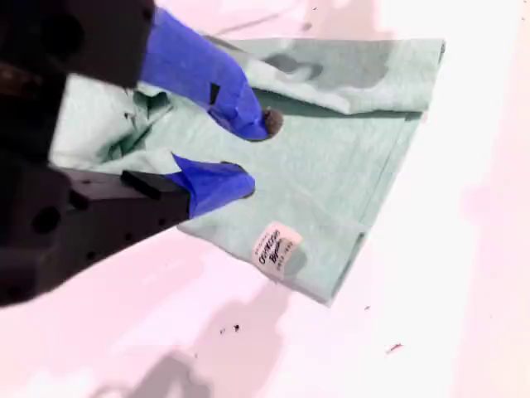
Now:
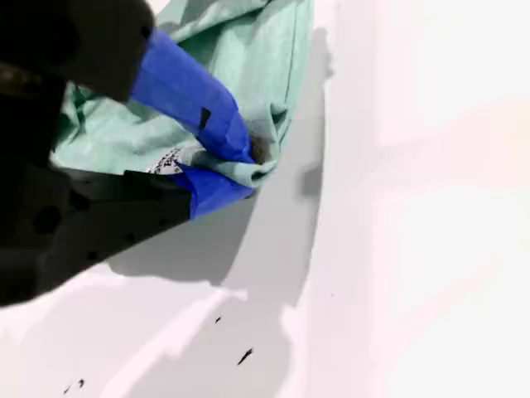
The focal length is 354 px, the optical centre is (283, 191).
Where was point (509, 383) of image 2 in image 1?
out of view
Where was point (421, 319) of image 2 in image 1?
out of view
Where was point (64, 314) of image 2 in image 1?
[204, 278]
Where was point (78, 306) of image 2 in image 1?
[217, 274]
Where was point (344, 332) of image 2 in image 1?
[499, 376]
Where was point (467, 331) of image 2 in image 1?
out of view
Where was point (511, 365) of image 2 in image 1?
out of view
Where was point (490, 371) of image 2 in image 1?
out of view
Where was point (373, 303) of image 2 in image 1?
out of view
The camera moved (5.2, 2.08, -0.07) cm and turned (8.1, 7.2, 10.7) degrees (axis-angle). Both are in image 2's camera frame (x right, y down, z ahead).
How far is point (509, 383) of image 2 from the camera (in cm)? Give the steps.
Match in image 1: out of view, so can't triangulate
Depth ≈ 11.1 cm
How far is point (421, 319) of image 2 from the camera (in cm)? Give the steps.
Match in image 1: out of view, so can't triangulate
Depth ≈ 12.4 cm
